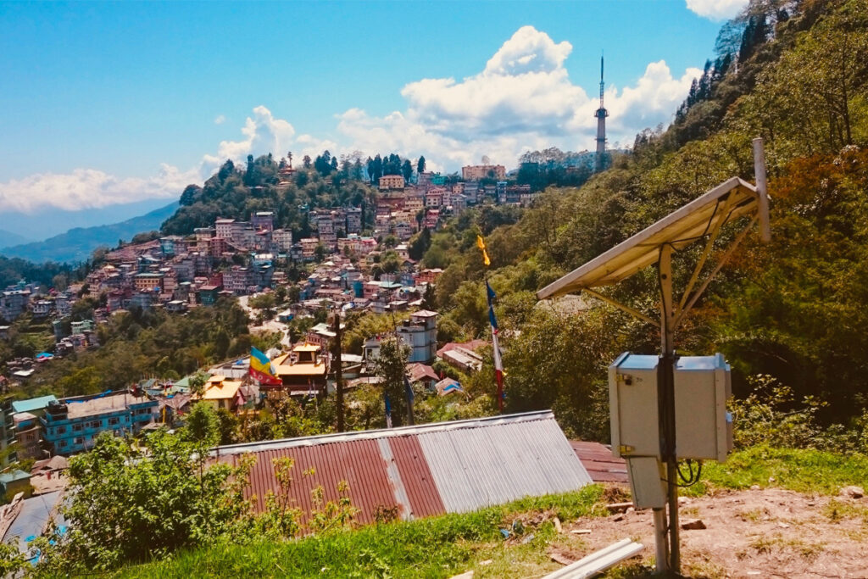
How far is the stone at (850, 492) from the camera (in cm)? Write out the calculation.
Edges: (839, 490), (865, 494)
Real size ≈ 22.4 cm
Apparent size = sqrt((865 - 839)^2 + (494 - 490)^2) = 26 px
Focal length ≈ 520 px
Distance = focal length * real size / apparent size = 520 * 22.4 / 26 = 448.0 cm
